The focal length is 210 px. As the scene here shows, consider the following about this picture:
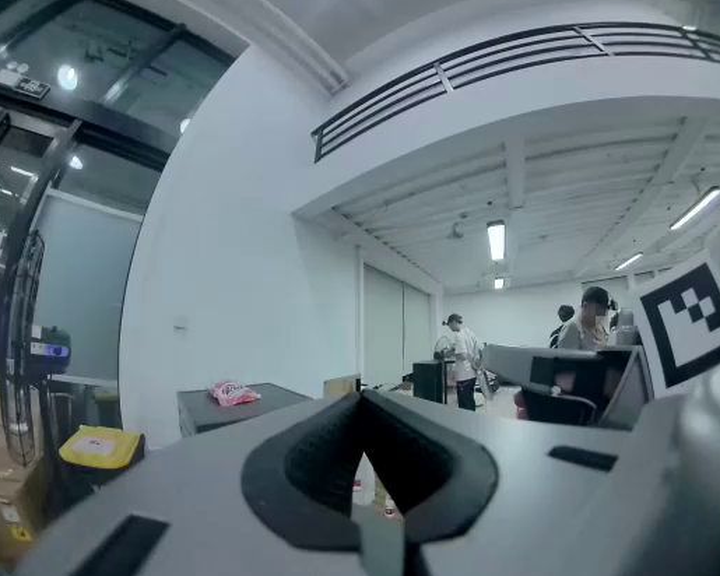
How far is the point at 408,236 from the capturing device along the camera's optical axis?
301.5 cm

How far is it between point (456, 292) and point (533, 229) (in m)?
3.040

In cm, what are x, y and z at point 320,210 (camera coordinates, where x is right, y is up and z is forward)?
(-37.8, 75.5, 195.5)

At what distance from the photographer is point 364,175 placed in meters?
1.500

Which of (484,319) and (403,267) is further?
(484,319)

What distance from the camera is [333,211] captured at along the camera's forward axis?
2348mm

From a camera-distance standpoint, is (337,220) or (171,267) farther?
(337,220)

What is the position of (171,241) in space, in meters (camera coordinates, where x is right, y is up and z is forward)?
(-1.246, 0.305, 1.093)

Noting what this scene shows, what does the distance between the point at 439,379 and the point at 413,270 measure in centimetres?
211.6

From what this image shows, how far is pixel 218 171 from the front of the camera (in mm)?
1372

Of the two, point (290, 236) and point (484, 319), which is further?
point (484, 319)

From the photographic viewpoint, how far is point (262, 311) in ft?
5.313

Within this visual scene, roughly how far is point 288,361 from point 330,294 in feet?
2.790

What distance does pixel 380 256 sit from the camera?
3.177 meters

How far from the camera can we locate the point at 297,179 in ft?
6.642

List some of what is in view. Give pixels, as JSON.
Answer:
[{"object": "machine", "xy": [242, 417]}]

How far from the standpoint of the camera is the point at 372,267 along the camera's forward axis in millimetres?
3396

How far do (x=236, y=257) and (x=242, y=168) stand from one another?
0.823 m
